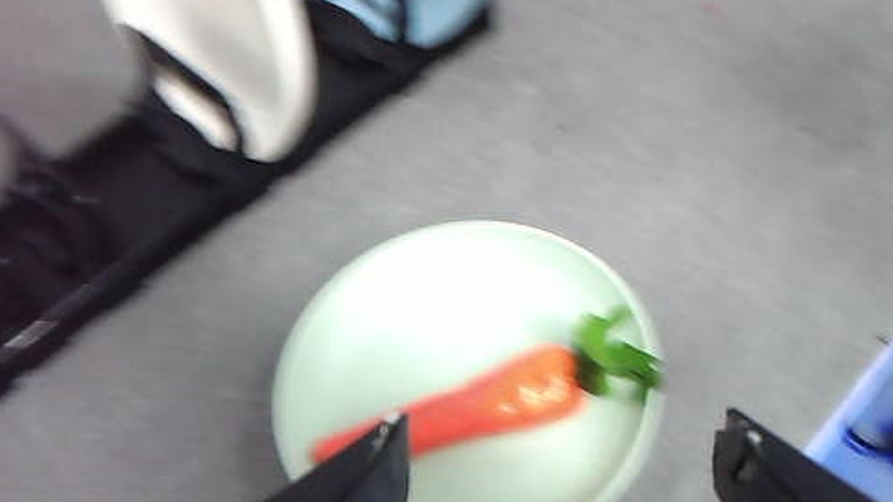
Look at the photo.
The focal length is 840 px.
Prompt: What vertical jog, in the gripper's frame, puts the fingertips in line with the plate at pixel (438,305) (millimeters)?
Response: 121 mm down

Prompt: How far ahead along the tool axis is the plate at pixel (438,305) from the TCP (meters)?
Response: 0.342 m

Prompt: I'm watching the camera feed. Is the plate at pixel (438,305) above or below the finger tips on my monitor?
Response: above

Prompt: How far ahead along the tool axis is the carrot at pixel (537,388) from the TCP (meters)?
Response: 0.292 m

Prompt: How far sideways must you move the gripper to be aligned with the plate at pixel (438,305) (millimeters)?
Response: 75 mm left

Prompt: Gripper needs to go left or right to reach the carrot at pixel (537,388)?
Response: left

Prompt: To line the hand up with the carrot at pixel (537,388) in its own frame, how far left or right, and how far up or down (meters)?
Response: 0.015 m left; 0.149 m down

